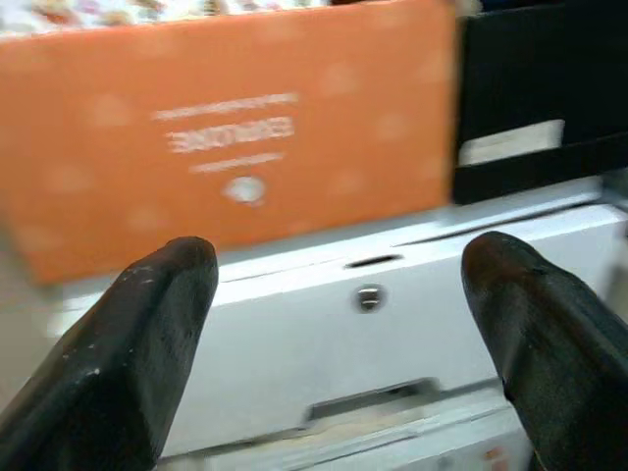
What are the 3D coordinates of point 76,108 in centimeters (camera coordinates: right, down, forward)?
(-13.1, -7.0, 21.5)

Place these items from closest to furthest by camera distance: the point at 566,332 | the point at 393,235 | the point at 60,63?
the point at 566,332, the point at 60,63, the point at 393,235

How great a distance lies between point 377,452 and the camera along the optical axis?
437 mm

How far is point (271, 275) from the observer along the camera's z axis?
290 millimetres

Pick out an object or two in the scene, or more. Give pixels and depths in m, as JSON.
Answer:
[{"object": "orange box", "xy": [236, 137], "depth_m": 0.238}]

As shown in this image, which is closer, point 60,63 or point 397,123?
point 60,63

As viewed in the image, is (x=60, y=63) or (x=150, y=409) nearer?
(x=150, y=409)

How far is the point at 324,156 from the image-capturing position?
254 mm

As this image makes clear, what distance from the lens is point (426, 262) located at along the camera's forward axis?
0.294 meters

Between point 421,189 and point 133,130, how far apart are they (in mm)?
186

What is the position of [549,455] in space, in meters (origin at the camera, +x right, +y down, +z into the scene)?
(0.040, 0.038, 0.068)

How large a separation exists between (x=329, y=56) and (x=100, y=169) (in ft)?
0.486

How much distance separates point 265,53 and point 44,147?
13.4 centimetres

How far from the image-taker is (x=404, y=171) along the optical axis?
26.9cm

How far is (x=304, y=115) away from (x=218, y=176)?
0.212 feet

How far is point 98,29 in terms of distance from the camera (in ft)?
0.653

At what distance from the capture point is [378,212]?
28.1 cm

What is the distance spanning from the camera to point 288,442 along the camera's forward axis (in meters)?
0.424
